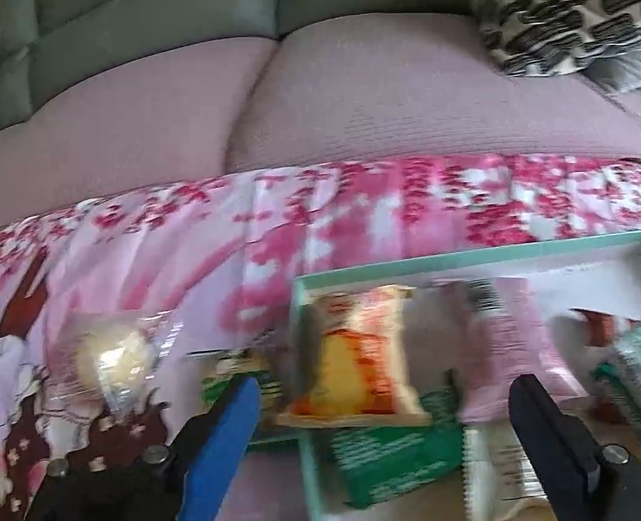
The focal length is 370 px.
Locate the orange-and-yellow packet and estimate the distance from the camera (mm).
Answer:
(358, 355), 164 mm

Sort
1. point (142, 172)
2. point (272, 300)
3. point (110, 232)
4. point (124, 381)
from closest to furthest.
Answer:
point (124, 381) < point (272, 300) < point (110, 232) < point (142, 172)

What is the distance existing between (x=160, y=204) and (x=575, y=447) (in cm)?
37.0

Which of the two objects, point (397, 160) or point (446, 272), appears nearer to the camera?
point (446, 272)

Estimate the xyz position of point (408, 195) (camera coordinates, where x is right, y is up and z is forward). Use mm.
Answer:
(71, 53, 296)

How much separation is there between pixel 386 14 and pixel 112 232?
0.704 m

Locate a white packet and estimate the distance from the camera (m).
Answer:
(496,476), 0.138 m

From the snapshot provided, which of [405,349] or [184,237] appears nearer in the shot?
[405,349]

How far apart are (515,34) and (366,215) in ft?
1.232

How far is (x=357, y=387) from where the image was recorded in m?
0.155

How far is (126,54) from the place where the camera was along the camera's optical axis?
0.735 m

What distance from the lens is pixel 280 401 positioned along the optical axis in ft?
0.645

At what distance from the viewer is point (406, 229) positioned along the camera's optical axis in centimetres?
27.4

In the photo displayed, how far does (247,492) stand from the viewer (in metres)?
0.178

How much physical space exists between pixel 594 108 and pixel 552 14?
0.150m

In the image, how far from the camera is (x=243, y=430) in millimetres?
100

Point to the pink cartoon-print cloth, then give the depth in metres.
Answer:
[140,251], 0.304 metres

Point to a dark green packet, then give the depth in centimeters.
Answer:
[389,460], 15.6 centimeters

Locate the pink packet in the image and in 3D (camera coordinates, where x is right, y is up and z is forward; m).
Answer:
(498,348), at (0.084, -0.042, 0.160)

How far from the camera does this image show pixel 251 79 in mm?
619

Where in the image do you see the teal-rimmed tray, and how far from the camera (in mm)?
(317,476), 164 mm

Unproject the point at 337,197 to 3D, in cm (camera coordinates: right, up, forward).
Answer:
(1.4, 5.3, 31.1)

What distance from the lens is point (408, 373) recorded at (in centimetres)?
20.6
